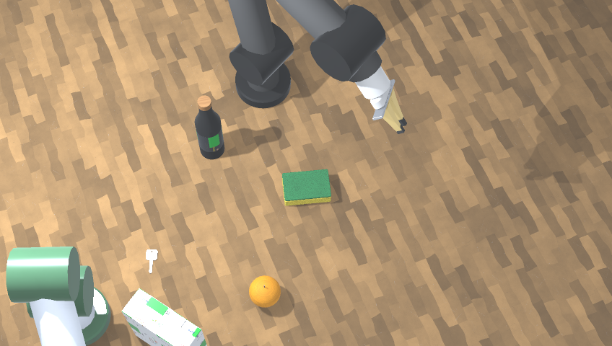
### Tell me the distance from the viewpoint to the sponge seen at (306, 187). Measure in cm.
210 centimetres

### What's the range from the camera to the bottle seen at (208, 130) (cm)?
204 centimetres

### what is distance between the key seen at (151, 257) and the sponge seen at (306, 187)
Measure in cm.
39 centimetres

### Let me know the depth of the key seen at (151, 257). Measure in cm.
206 centimetres

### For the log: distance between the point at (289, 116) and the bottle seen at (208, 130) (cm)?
26 centimetres

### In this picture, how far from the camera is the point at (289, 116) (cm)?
222 centimetres

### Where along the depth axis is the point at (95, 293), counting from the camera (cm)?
199 centimetres

